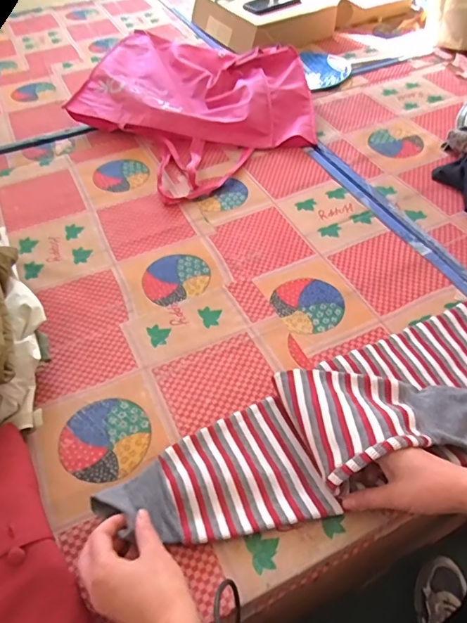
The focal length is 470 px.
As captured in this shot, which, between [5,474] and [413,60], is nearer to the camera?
[5,474]

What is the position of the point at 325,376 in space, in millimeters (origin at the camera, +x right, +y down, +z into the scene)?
(114, 81, 583)

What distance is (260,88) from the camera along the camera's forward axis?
1048 mm

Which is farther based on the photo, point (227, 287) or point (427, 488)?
point (227, 287)

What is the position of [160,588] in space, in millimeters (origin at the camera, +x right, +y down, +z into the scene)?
(-62, 236, 399)

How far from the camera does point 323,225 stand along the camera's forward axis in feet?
2.79

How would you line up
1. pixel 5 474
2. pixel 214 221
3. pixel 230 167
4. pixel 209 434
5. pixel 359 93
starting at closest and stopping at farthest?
pixel 5 474 → pixel 209 434 → pixel 214 221 → pixel 230 167 → pixel 359 93

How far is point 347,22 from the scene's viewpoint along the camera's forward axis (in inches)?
57.10

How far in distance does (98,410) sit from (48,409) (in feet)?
0.21

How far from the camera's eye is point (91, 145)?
41.57 inches

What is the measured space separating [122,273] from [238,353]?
256 mm

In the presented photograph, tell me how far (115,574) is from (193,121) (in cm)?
86.7

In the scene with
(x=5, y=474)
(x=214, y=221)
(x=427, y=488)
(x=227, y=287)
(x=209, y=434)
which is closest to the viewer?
(x=427, y=488)

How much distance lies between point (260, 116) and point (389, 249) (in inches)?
17.29

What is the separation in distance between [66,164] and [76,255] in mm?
303

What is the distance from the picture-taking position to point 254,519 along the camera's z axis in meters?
0.50

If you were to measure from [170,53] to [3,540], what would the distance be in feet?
3.92

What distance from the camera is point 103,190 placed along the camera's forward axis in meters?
0.94

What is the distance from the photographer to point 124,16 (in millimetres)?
1637

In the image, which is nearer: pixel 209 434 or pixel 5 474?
pixel 5 474

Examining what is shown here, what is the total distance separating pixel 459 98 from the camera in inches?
45.32

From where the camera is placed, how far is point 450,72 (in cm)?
124.2

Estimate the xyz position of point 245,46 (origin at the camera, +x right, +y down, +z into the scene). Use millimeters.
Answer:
(35, -750, 1328)
